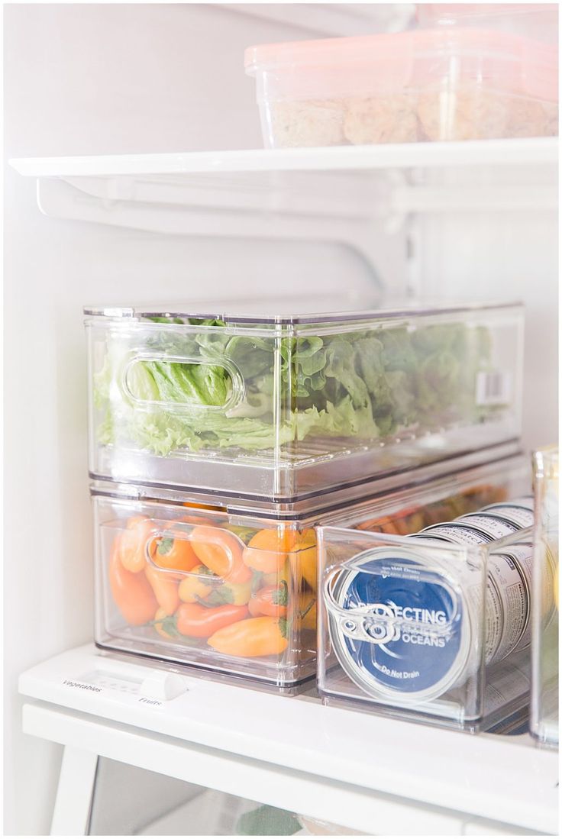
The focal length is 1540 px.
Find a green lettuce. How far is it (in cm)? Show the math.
Position in the image: (302, 379)
Edges: (94, 395), (486, 365)
Span in the image = √((486 - 94)² + (395 - 365)²) = 393 px
Real span ≈ 23.9 cm
Depth = focal length · real span / span in the image = 1540 · 23.9 / 393 = 93.7 cm
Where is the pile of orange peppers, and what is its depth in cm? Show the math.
Position in the image: (216, 583)
Edges: (109, 568), (315, 596)
Span in the image = √((315 - 109)² + (596 - 568)²) = 208 px
Real span ≈ 12.5 cm
Depth = focal length · real span / span in the image = 1540 · 12.5 / 208 = 92.5 cm
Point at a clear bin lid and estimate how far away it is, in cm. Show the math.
Position in the image: (285, 310)
Edges: (84, 313), (520, 303)
Span in the image = √((520 - 84)² + (313 - 303)²) = 436 px
Real span ≈ 27.1 cm
Depth = focal length · real span / span in the image = 1540 · 27.1 / 436 = 95.7 cm
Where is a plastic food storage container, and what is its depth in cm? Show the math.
Position in the image: (295, 395)
Edges: (90, 404), (519, 381)
Span in the image = √((519 - 90)² + (404 - 381)²) = 430 px
Real span ≈ 26.3 cm
Depth = focal length · real span / span in the image = 1540 · 26.3 / 430 = 94.2 cm
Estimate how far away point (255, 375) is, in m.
0.90
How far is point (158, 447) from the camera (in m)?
0.94
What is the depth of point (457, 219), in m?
1.26
